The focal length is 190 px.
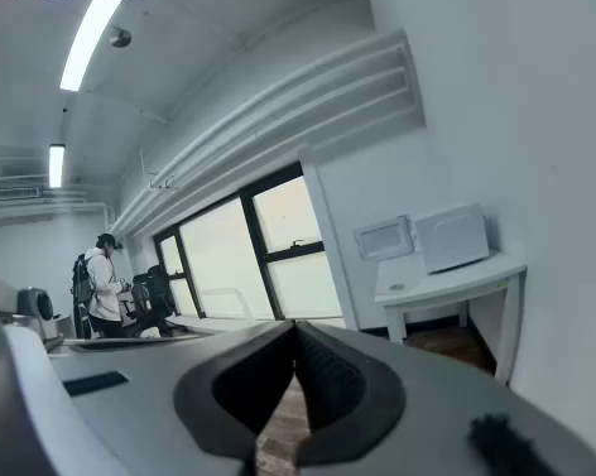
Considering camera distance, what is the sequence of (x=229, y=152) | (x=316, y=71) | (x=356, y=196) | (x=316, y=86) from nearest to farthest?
(x=316, y=71) → (x=316, y=86) → (x=356, y=196) → (x=229, y=152)

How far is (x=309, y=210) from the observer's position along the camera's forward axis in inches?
76.09

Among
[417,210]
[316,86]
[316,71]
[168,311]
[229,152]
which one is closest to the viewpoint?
[316,71]

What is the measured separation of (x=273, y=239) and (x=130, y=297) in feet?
9.643

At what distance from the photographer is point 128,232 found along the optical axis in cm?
331.7

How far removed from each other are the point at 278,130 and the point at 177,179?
4.172ft

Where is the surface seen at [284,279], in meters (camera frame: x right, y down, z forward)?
(-0.153, 0.484, 2.185)

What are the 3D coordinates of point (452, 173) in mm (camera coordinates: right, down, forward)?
(961, -389, 953)

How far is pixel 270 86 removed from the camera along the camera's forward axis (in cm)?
103.1

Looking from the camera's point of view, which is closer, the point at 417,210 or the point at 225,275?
the point at 417,210

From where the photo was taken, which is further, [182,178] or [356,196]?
[182,178]

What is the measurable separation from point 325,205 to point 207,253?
2.050 meters

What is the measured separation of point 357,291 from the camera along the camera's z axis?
1.532 metres

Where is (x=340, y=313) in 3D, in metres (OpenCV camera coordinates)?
(0.450, 0.813, 1.953)

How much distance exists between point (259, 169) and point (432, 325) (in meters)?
2.080

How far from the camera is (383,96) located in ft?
3.971

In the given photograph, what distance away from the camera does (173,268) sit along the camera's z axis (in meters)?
3.264

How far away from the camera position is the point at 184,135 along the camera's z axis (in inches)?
79.48

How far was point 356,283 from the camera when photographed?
5.014ft

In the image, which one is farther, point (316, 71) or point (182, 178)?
point (182, 178)

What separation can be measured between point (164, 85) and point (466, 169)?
3.095 meters

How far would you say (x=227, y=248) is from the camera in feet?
8.227

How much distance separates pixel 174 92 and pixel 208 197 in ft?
5.053
